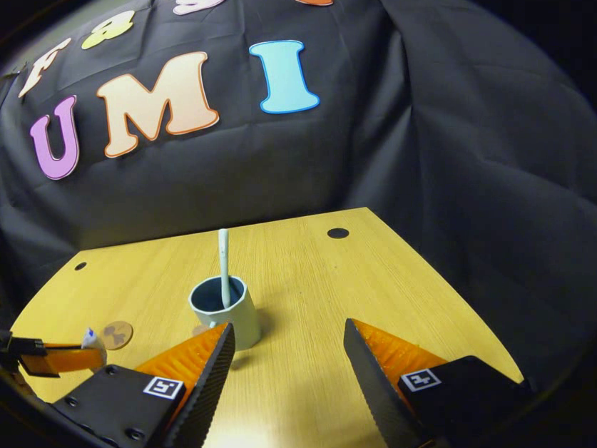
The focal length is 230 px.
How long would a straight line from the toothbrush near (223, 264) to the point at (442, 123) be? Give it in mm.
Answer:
760 millimetres.
